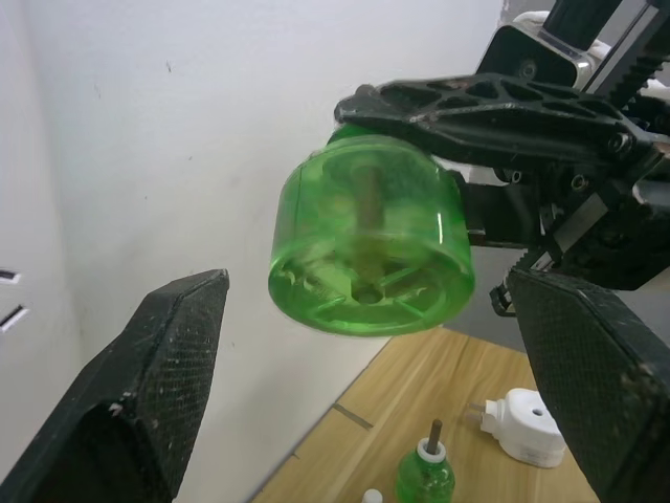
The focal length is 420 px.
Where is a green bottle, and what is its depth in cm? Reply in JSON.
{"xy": [384, 243], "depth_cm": 9.2}
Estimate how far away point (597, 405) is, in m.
0.068
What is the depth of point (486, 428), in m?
0.397
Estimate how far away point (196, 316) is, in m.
0.078
